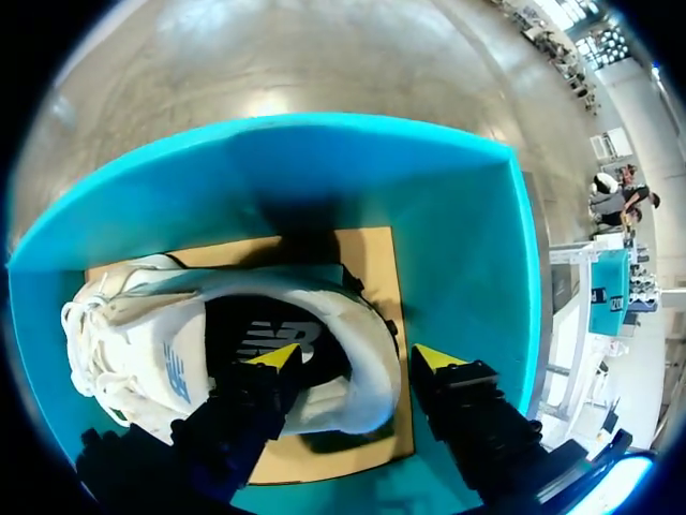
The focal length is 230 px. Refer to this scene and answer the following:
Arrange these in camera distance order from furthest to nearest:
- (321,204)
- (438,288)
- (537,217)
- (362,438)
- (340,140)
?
1. (537,217)
2. (362,438)
3. (438,288)
4. (321,204)
5. (340,140)

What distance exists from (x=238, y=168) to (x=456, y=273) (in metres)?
0.120

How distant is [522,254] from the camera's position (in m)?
0.077

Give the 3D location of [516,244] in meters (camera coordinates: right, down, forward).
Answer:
(0.068, -0.008, 0.080)

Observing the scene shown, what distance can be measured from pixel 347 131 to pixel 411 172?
4.1cm

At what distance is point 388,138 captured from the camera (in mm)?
60

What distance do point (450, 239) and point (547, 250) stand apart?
0.337 m

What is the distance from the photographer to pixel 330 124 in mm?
51

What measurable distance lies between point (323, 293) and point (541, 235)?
0.399 metres

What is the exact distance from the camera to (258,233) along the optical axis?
0.150 meters

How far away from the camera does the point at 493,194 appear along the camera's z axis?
0.282 feet

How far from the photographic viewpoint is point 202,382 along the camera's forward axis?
67 mm

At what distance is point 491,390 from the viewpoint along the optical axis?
63 mm

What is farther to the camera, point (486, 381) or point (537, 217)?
point (537, 217)

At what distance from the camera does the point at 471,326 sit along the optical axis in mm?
115

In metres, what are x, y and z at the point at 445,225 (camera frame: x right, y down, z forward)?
(0.052, -0.022, 0.125)

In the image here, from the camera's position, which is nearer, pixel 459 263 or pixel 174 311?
pixel 174 311
